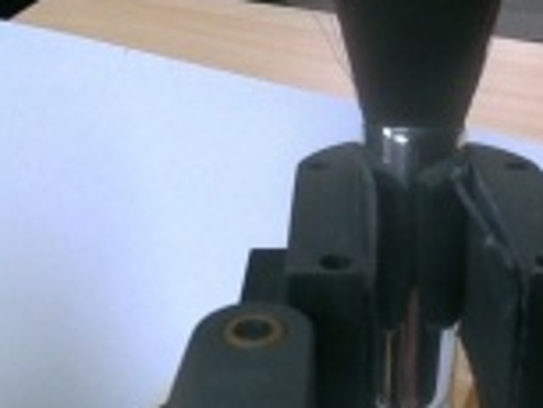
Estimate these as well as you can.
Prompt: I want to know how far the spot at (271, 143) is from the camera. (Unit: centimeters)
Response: 36.2 cm

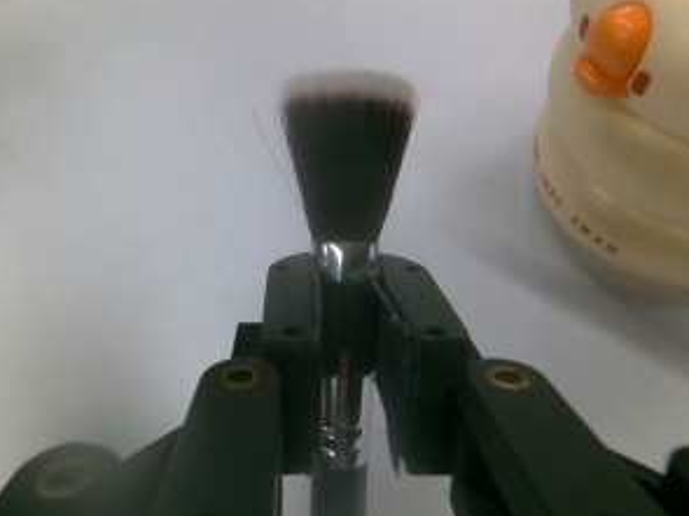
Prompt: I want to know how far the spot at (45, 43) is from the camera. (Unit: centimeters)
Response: 31.5 cm

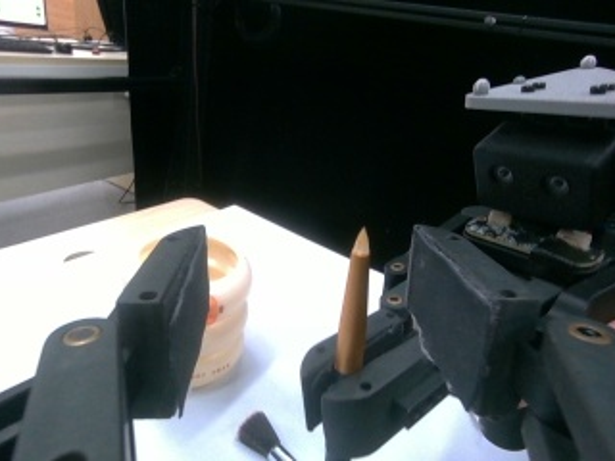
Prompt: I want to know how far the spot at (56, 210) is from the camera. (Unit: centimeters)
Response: 178.4 cm

